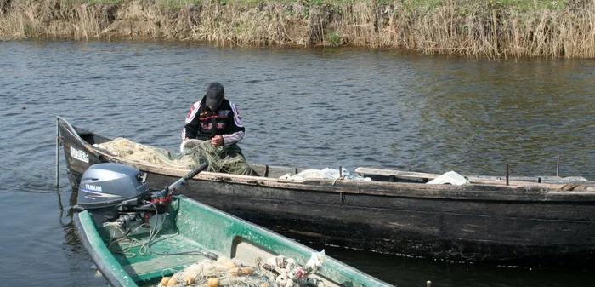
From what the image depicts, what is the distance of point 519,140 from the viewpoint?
12.7m

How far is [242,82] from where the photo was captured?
1809cm

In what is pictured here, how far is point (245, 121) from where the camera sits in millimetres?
14609

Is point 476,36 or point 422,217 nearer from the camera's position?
point 422,217

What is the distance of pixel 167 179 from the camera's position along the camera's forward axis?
29.5 ft

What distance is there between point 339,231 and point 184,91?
9766 mm

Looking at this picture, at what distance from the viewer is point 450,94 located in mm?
16078

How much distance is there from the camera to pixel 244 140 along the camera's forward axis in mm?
13367

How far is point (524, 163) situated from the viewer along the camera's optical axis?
1141 centimetres

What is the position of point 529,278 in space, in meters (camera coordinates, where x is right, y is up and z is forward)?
(2.35, -1.36, 7.71)

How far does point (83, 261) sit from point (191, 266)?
8.88 feet

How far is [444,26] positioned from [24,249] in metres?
13.4

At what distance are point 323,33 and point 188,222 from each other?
15232 mm

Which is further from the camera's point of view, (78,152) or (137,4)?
(137,4)

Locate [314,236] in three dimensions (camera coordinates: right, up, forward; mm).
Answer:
(195, -1038, 8500)

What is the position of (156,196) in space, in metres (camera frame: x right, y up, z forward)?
(-1.34, -0.50, 7.25)

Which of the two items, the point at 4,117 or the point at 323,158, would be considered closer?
the point at 323,158

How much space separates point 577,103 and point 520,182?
776cm

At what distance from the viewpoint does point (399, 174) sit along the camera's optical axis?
340 inches

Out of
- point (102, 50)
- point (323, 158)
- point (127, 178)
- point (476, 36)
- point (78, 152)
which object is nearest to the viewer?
point (127, 178)

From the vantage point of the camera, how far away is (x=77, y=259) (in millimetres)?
8609

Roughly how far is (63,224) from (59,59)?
42.4ft

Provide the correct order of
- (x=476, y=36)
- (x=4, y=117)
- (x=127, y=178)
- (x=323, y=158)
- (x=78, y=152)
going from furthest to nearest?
(x=476, y=36)
(x=4, y=117)
(x=323, y=158)
(x=78, y=152)
(x=127, y=178)
